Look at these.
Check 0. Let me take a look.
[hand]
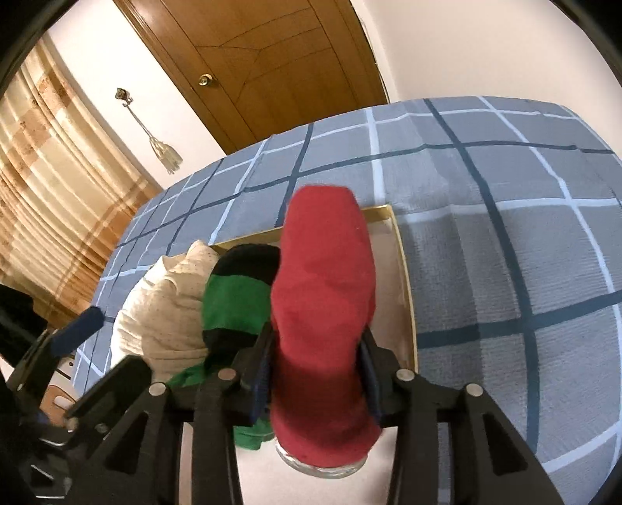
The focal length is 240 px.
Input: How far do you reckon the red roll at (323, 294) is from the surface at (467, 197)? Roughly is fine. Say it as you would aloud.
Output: one hundred fifty-five millimetres
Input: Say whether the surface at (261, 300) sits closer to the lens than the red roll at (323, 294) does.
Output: nope
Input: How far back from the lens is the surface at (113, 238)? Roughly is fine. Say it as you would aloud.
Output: one thousand one hundred fifty-one millimetres
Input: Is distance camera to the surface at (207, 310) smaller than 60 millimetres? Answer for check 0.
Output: nope
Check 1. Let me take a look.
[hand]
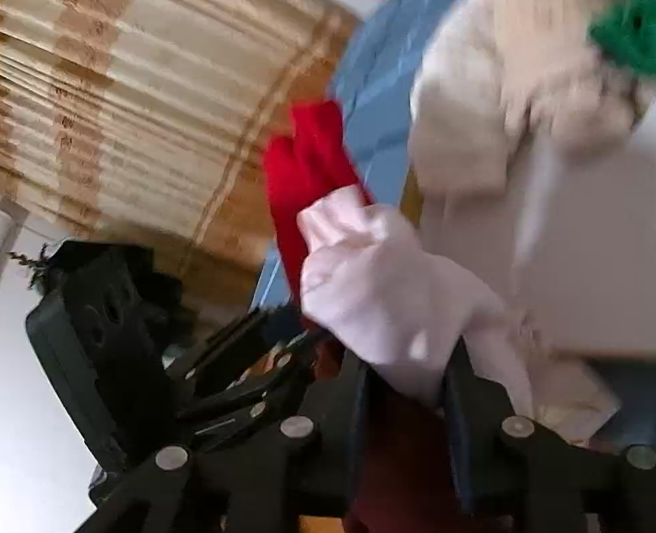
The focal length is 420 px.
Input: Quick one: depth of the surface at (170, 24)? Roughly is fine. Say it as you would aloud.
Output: one thousand two hundred seventy-three millimetres
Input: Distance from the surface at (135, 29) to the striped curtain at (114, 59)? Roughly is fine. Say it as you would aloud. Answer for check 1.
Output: one hundred ninety-seven millimetres
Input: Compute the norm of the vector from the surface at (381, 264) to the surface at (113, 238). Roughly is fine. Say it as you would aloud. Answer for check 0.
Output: one thousand six hundred sixty-six millimetres
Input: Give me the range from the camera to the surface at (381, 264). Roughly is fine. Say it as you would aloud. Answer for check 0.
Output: one hundred sixty-seven millimetres
